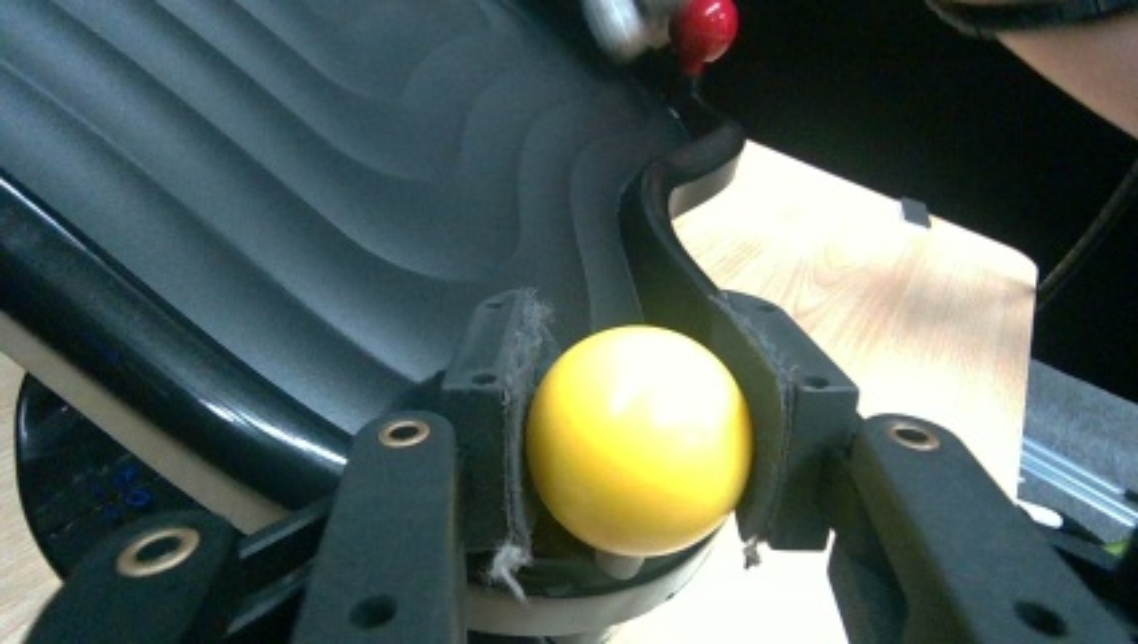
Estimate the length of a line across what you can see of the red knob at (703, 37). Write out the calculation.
Physical span ≈ 3.0 cm
Edge pixels: (672, 37), (734, 37)
Span in pixels = 734 − 672 = 62 px
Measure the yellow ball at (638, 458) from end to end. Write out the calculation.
Physical span ≈ 2.9 cm
Edge pixels: (638, 328), (638, 556)
Span in pixels = 556 − 328 = 228 px
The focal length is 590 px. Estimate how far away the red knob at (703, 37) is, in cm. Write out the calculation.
Depth = focal length × physical span ÷ span in pixels = 590 × 3.0 ÷ 62 = 28.5 cm
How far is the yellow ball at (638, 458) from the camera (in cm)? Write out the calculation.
Depth = focal length × physical span ÷ span in pixels = 590 × 2.9 ÷ 228 = 7.5 cm
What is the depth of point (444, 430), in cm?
7.0
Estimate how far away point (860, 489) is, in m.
0.067
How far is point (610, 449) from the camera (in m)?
0.071
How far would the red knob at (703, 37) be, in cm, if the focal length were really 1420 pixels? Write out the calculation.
Depth = focal length × physical span ÷ span in pixels = 1420 × 3.0 ÷ 62 = 68.7 cm
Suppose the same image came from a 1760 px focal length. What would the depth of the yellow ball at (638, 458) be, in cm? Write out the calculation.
Depth = focal length × physical span ÷ span in pixels = 1760 × 2.9 ÷ 228 = 22.4 cm
